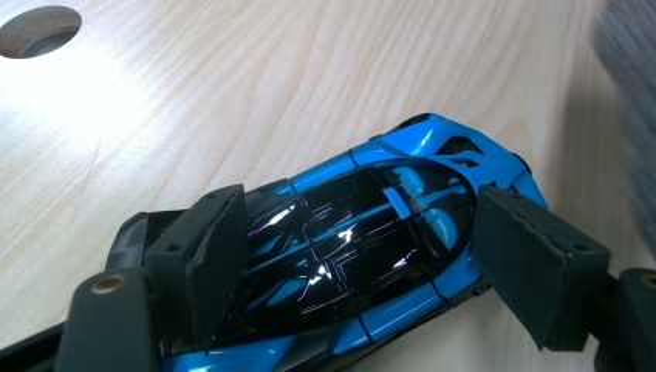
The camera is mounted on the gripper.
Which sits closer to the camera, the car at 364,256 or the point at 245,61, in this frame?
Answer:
Closer: the car at 364,256
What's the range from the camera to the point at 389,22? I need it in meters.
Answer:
Its depth is about 0.202 meters.
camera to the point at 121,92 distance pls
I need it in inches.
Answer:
The depth is 7.0 inches.
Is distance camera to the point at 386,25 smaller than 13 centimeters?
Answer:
no
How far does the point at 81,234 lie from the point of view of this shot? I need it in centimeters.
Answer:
It's 14.0 centimeters away.
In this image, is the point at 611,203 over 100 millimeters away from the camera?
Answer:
yes
